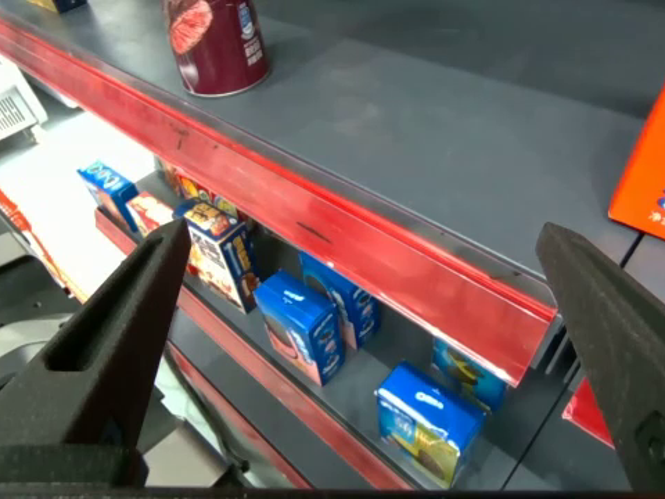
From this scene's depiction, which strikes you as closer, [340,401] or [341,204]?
[341,204]

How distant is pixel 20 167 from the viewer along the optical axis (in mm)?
2092

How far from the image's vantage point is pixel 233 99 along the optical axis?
32.1cm

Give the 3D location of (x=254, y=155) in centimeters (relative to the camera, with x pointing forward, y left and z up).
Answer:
(27.4, 4.8, 5.7)

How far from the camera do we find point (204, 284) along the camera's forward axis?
2.426ft

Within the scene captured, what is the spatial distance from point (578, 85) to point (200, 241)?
486 millimetres

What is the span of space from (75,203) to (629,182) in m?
2.026

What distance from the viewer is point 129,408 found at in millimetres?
85

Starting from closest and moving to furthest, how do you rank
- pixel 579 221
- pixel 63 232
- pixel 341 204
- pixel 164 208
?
pixel 579 221 < pixel 341 204 < pixel 164 208 < pixel 63 232

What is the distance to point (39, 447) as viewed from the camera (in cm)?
6.2

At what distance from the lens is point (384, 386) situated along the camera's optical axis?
1.466 ft

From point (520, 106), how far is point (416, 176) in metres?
0.089

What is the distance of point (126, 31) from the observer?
1.417 ft

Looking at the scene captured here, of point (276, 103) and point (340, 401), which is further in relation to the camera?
point (340, 401)

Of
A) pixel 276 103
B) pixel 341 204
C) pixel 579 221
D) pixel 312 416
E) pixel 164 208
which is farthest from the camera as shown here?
pixel 164 208

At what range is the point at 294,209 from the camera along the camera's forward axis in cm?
26.4

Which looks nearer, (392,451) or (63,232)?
(392,451)

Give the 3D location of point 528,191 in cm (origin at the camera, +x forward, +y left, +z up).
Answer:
(21.9, -9.5, 2.8)

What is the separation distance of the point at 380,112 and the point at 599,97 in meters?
0.130

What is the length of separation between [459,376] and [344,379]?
0.147 m

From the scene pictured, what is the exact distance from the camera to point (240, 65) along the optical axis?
0.310 m

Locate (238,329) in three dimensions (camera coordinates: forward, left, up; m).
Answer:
(0.675, 0.140, -0.120)

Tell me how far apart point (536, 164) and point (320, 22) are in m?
0.258
